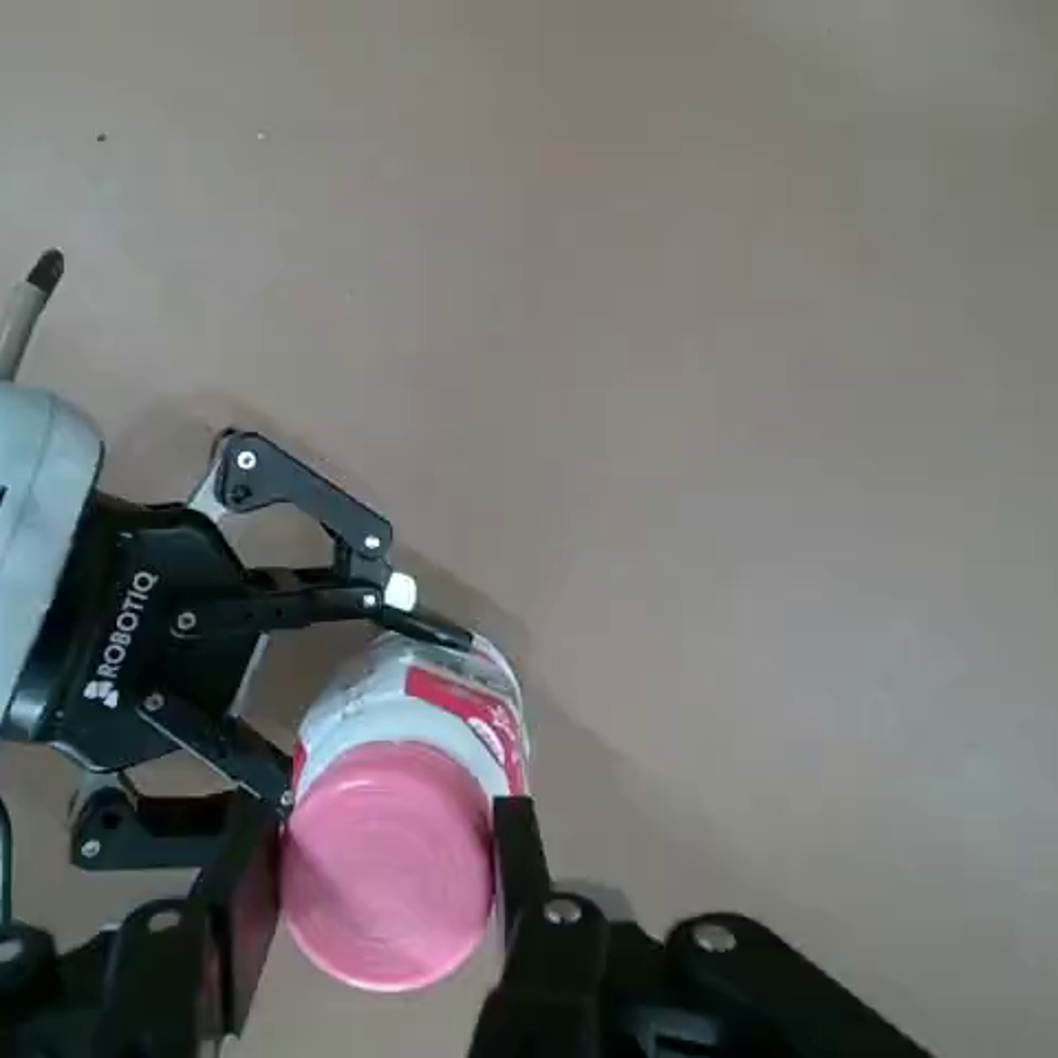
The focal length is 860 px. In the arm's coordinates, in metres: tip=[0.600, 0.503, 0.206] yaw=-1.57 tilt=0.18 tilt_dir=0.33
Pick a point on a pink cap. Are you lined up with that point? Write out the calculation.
Pink cap: at (386, 858)
Spot straight below the gripper: (390, 831)
Gap right in the image ≈ 0.001 m
Gap up in the image ≈ 0.001 m
Image right, in the arm's axes = (cos(yaw), sin(yaw)) = (cos(-1.57), sin(-1.57)) = (0.001, -1.000)
Image up, in the arm's axes = (-sin(yaw), cos(yaw)) = (1.000, 0.001)
Move = gap right × image right + gap up × image up = 0.001 × (0.001, -1.000) + 0.001 × (1.000, 0.001) = (0.001, -0.001) m
New position = tip + move = (0.600, 0.503) + (0.001, -0.001) = (0.601, 0.502) m
Length of the move = √(0.001² + (-0.001)²) = 0.001 m
Lined up (within 0.02 m)? 0.001 < 0.02, so yes
